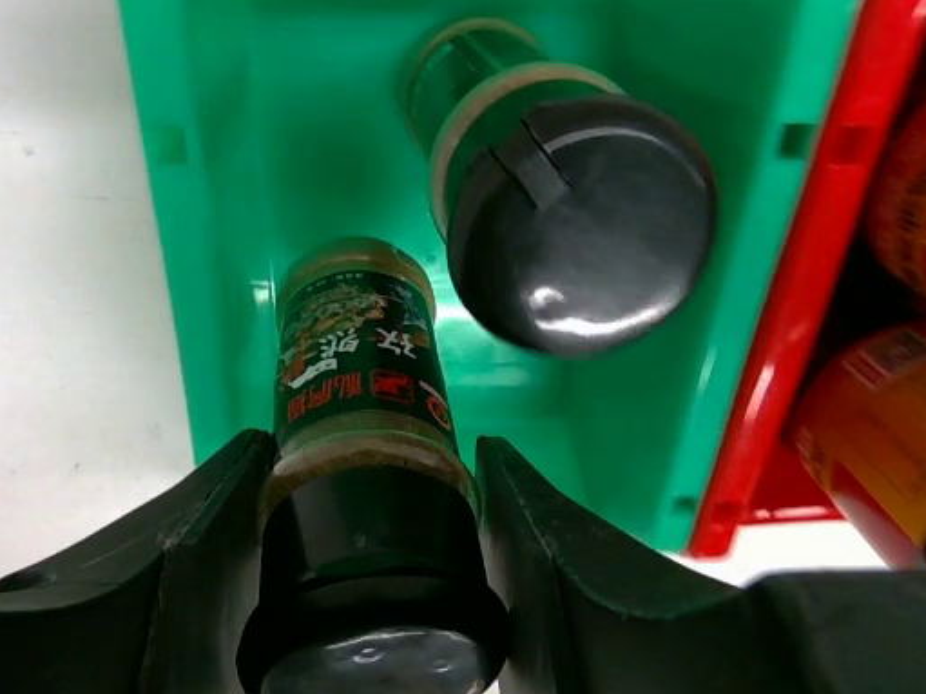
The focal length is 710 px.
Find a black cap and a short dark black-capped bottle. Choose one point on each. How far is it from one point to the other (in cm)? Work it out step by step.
Black cap: pixel (582, 220), depth ≈ 9.9 cm
Short dark black-capped bottle: pixel (377, 627), depth ≈ 9.4 cm
Offset across the image ≈ 6.2 cm
Depth offset = 9.9 − 9.4 = 0.5 cm
Distance = √(offset across the image² + depth offset²) = √(6.2² + 0.5²) = 6.2 cm
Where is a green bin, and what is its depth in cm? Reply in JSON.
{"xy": [272, 35], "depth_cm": 17.9}
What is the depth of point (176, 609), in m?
0.080
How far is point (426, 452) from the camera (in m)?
0.118
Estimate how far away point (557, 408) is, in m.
0.244
